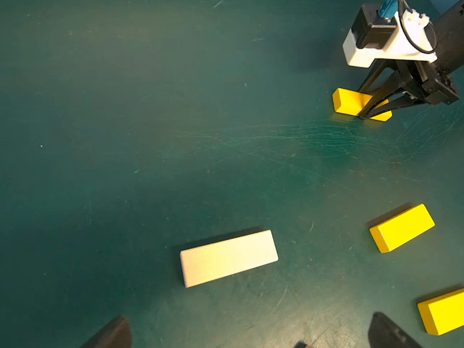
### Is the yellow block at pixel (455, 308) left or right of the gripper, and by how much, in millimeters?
229 right

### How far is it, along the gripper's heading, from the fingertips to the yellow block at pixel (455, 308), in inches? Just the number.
4.4

